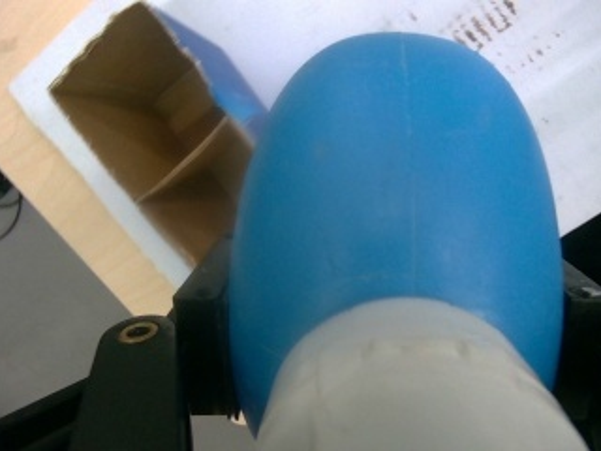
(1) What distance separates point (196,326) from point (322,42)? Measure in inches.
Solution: 16.0 in
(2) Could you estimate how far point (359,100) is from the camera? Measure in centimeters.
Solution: 7.3 cm
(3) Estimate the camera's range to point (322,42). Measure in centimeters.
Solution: 42.2 cm
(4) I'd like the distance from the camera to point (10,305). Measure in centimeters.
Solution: 137.9 cm
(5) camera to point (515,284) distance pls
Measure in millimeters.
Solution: 65 mm
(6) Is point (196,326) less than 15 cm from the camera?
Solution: yep
